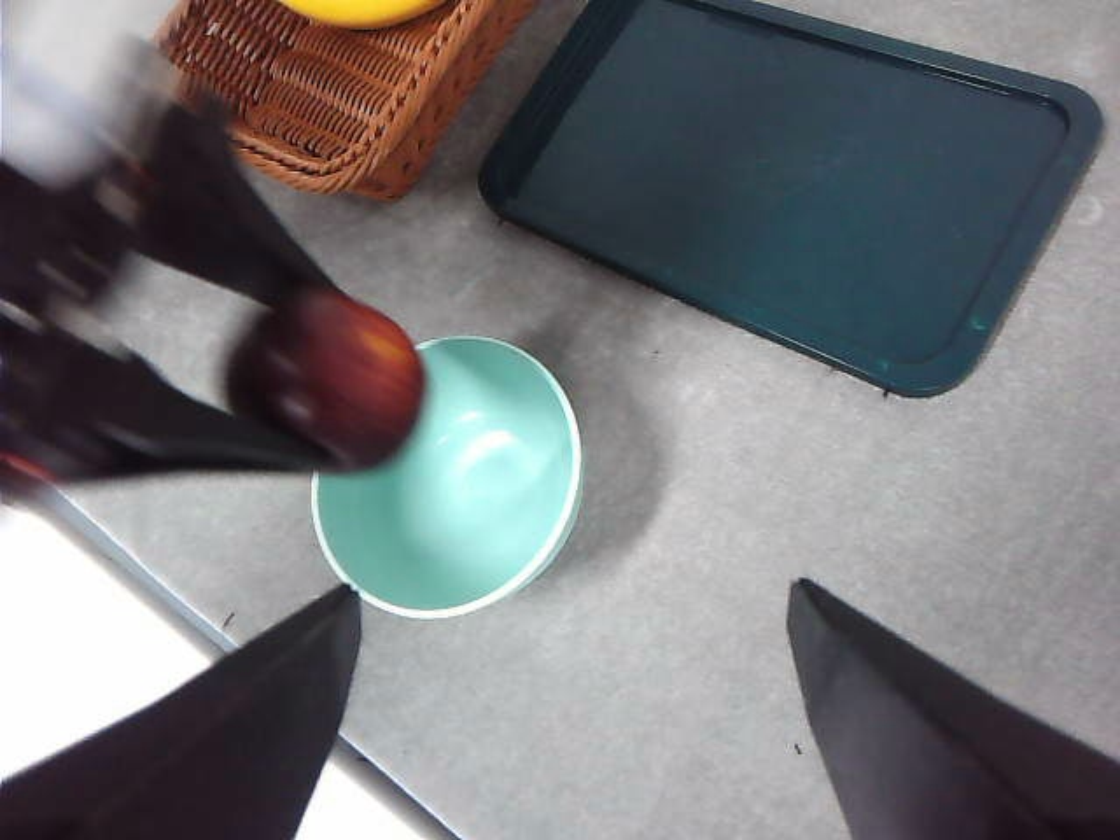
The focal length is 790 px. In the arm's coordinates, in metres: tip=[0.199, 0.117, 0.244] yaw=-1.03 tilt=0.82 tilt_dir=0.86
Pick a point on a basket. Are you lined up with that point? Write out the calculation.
Basket: pixel (335, 97)
Where the gripper would land, going straight down: (744, 698)
Offset right in the image: about -0.214 m
Offset up in the image: about 0.341 m
Image right, in the arm's axes = (cos(yaw), sin(yaw)) = (cos(-1.03), sin(-1.03)) = (0.515, -0.857)
Image up, in the arm's axes = (-sin(yaw), cos(yaw)) = (0.857, 0.515)
Move = offset right * image right + offset up * image up = -0.214 * (0.515, -0.857) + 0.341 * (0.857, 0.515) = (0.182, 0.359) m
New position = tip + move = (0.199, 0.117) + (0.182, 0.359) = (0.381, 0.476) m
Distance to move = sqrt(0.182^2 + 0.359^2) = 0.402 m
Lined up (within 0.02 m)? 0.402 >= 0.02, so no
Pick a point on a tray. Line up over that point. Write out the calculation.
Tray: pixel (797, 184)
Where the gripper would land, going straight down: (744, 698)
Offset right in the image: about 0.043 m
Offset up in the image: about 0.232 m
Image right, in the arm's axes = (cos(yaw), sin(yaw)) = (cos(-1.03), sin(-1.03)) = (0.515, -0.857)
Image up, in the arm's axes = (-sin(yaw), cos(yaw)) = (0.857, 0.515)
Move = offset right * image right + offset up * image up = 0.043 * (0.515, -0.857) + 0.232 * (0.857, 0.515) = (0.221, 0.083) m
New position = tip + move = (0.199, 0.117) + (0.221, 0.083) = (0.420, 0.200) m
Distance to move = sqrt(0.221^2 + 0.083^2) = 0.236 m
Lined up before the move (within 0.02 m)? 0.236 >= 0.02, so no
